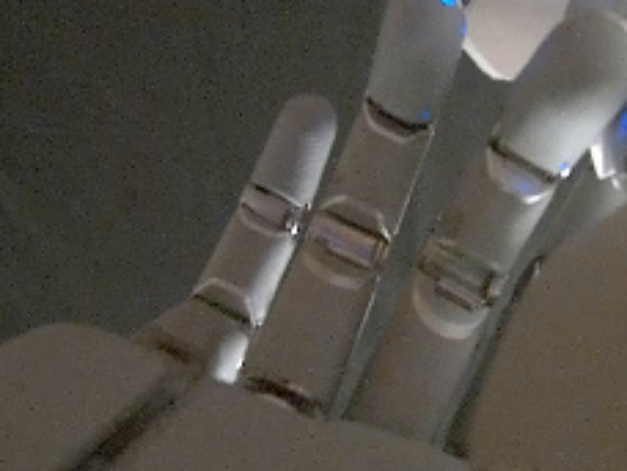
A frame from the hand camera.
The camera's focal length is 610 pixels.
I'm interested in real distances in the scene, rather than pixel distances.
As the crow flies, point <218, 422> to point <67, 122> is 64.0 cm.
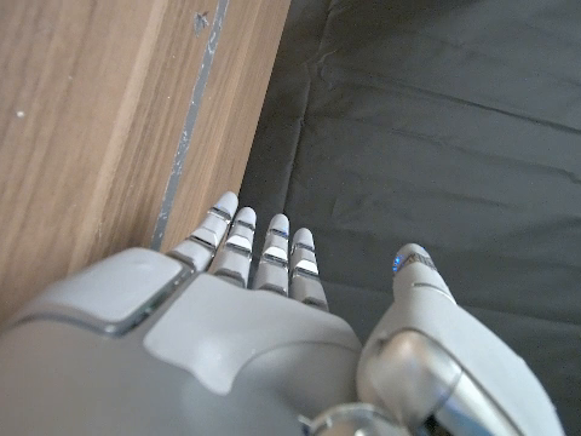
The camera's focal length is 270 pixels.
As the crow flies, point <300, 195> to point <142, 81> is 36.7 cm.
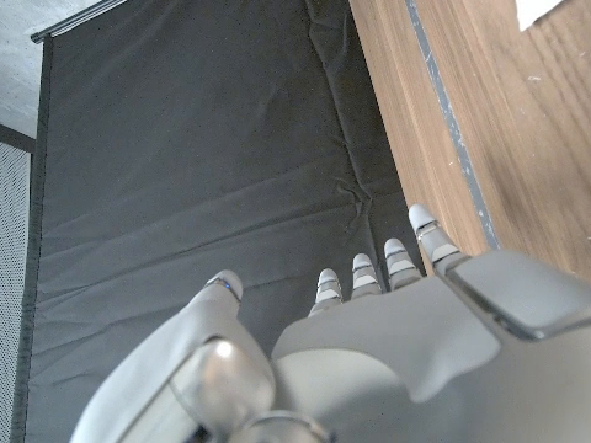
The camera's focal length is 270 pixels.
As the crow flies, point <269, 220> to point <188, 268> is 18.7 cm.
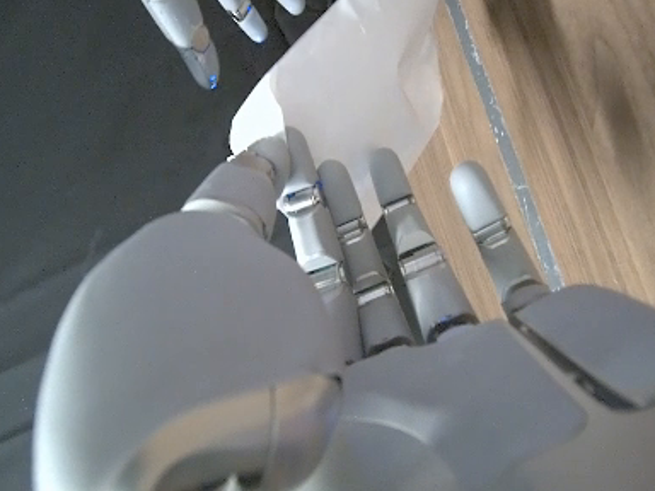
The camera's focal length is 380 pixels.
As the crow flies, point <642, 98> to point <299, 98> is 14.9 cm.
